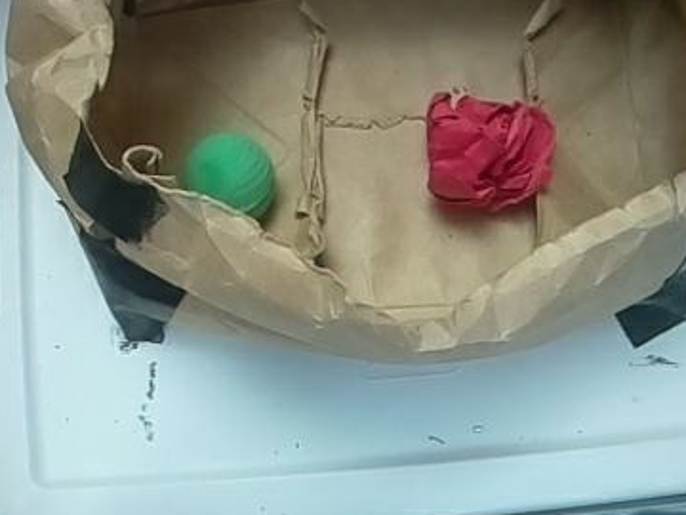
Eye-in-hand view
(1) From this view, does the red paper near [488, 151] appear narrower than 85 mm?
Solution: yes
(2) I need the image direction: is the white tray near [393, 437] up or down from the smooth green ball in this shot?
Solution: down
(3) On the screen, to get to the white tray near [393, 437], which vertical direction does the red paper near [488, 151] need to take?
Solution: down
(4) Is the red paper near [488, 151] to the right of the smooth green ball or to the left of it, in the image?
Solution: right
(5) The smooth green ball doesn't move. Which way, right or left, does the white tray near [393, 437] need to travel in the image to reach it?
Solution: left
